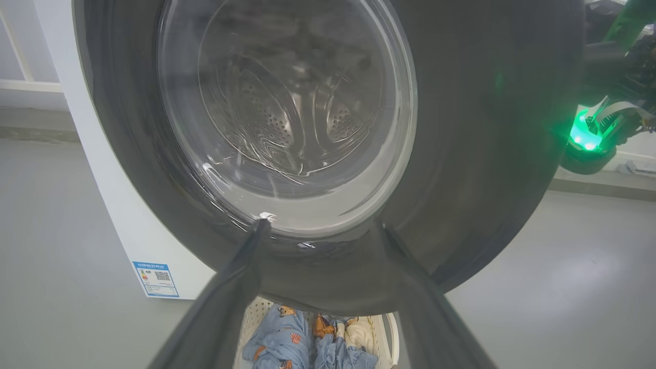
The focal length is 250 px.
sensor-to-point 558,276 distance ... 69.0 cm.
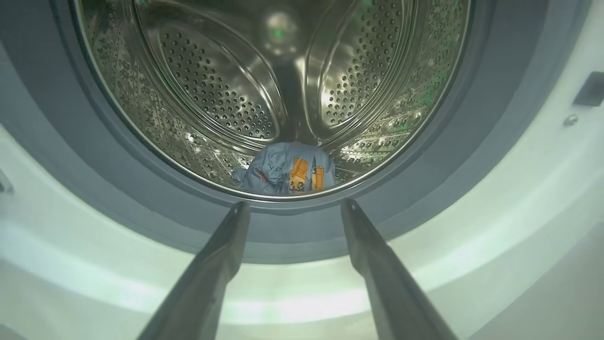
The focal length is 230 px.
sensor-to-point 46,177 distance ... 12.1 cm.
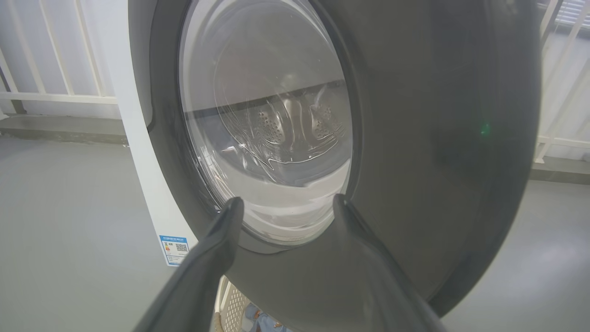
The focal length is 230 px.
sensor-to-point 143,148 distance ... 39.4 cm.
